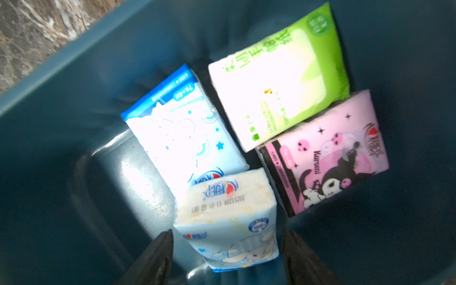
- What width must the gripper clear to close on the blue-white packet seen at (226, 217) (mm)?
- Just about 51 mm.
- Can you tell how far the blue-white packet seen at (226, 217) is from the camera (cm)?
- 8.0 cm, roughly.
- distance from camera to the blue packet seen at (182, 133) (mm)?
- It's roughly 100 mm from the lens.
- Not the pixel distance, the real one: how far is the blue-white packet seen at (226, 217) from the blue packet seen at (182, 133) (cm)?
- They're about 5.3 cm apart.
